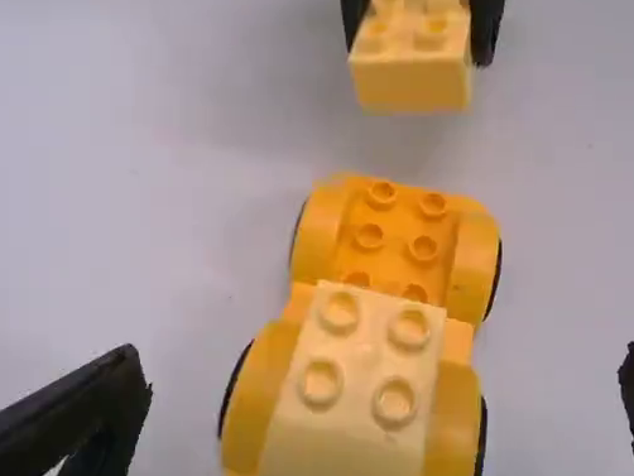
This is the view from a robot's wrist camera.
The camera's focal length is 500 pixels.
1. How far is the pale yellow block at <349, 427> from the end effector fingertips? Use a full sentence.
The Euclidean distance from the gripper fingertips to the pale yellow block at <349, 427> is 1.6 centimetres.
